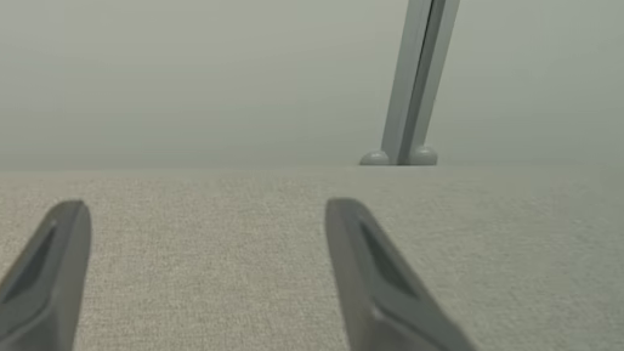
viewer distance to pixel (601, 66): 0.85m
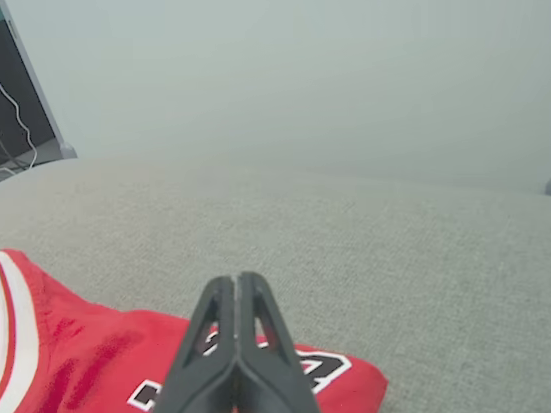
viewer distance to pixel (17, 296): 0.24m
